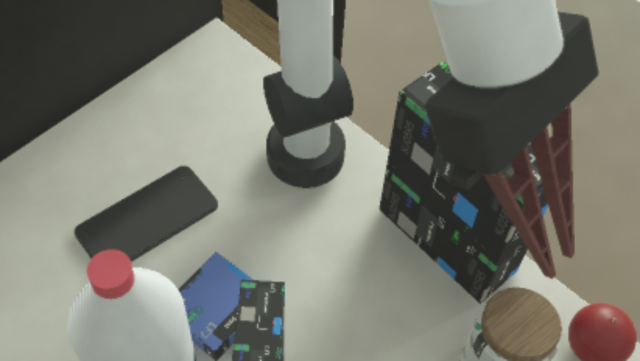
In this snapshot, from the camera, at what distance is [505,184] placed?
47.1cm

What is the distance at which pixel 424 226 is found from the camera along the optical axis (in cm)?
92.4

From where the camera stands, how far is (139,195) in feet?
3.207

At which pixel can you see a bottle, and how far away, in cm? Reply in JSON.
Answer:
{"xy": [139, 358], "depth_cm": 62.1}

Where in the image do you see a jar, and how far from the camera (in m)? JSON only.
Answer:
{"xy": [509, 346], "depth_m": 0.772}

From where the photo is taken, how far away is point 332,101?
906mm

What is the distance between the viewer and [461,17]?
41.4 cm

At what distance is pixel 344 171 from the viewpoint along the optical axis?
101.6 centimetres

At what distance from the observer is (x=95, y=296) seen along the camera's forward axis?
1.950 ft

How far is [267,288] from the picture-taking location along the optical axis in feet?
2.367
